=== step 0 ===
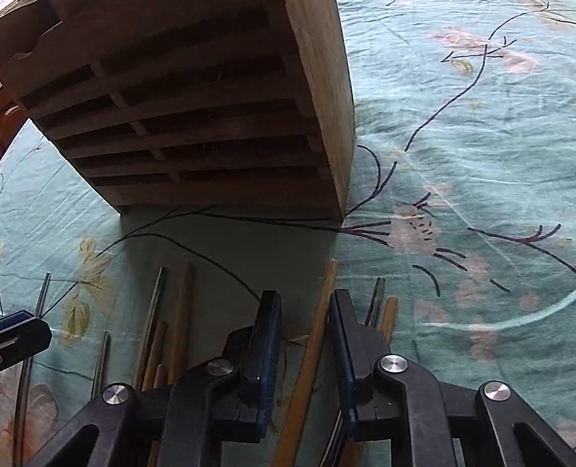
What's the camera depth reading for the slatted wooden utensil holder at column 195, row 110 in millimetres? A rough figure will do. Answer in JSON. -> {"estimate_mm": 105}
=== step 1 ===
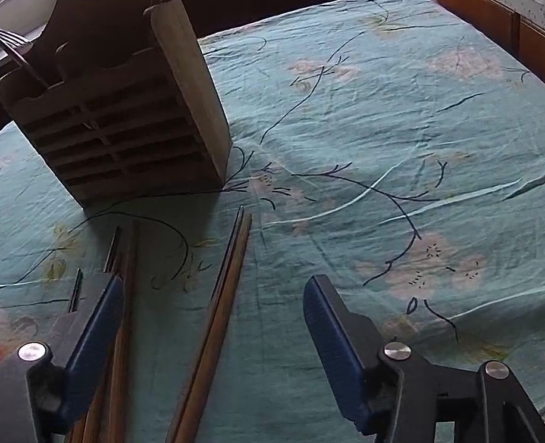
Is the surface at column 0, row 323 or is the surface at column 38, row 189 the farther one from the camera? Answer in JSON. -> {"estimate": "surface at column 38, row 189"}
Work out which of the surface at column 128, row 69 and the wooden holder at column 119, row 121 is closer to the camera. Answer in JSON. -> {"estimate": "surface at column 128, row 69"}
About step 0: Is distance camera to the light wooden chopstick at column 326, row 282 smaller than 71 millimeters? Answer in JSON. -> {"estimate": false}
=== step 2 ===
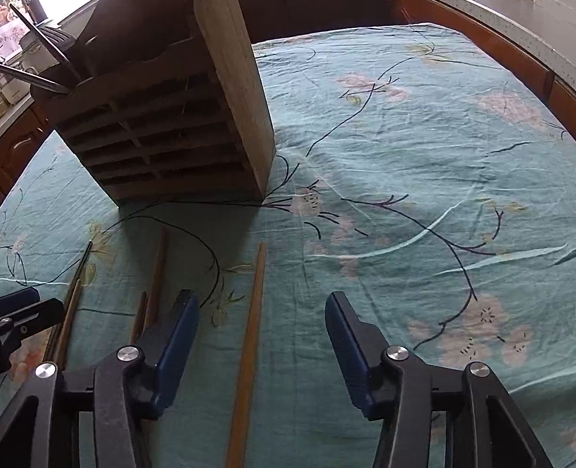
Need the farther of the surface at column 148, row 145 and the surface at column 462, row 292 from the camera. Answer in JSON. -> {"estimate": "surface at column 148, row 145"}
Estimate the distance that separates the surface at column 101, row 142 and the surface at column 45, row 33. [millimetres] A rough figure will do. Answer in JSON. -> {"estimate_mm": 114}
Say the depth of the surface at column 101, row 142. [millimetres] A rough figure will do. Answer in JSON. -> {"estimate_mm": 160}
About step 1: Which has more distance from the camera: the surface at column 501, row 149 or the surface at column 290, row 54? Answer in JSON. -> {"estimate": "surface at column 290, row 54"}
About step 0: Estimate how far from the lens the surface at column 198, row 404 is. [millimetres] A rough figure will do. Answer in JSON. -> {"estimate_mm": 63}
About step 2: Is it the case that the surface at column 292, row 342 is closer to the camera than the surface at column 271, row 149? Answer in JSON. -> {"estimate": true}
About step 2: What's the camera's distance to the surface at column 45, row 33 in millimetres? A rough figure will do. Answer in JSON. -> {"estimate_mm": 126}
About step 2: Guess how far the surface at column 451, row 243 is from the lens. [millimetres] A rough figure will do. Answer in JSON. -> {"estimate_mm": 141}
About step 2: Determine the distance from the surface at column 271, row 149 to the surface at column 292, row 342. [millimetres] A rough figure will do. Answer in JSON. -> {"estimate_mm": 133}
